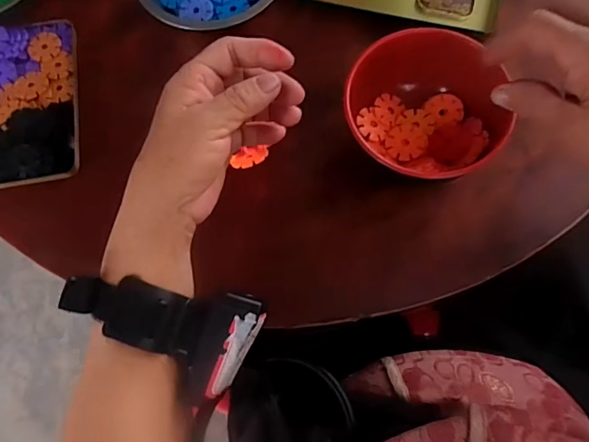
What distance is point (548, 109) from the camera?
26.5 centimetres

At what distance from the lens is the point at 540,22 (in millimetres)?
255

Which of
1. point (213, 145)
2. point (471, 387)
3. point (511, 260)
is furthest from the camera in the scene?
point (511, 260)

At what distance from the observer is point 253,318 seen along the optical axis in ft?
0.880

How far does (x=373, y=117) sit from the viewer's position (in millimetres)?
394

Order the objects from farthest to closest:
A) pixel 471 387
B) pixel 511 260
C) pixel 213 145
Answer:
1. pixel 511 260
2. pixel 471 387
3. pixel 213 145

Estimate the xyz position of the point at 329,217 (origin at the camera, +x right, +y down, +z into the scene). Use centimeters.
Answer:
(3.0, -0.3, 39.6)

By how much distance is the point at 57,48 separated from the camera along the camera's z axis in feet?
1.399

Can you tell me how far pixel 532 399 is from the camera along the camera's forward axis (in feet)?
1.106

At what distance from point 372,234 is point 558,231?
0.150 meters

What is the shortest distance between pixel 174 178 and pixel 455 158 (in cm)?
23.4

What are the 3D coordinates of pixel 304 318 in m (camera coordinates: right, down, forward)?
(0.007, 0.080, 0.374)

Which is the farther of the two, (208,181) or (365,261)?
(365,261)

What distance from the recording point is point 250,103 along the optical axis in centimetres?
26.7

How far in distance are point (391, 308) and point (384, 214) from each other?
0.256 feet

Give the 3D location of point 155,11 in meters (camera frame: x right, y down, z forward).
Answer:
(-0.130, -0.194, 0.412)

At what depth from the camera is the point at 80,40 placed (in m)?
0.433

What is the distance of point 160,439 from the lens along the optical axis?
25.7 centimetres

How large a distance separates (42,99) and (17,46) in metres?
0.064

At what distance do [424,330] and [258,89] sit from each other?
35.4 cm

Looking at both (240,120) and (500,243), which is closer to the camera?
(240,120)

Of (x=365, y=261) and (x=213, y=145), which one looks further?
(x=365, y=261)

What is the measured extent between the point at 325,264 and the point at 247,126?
13.4 cm
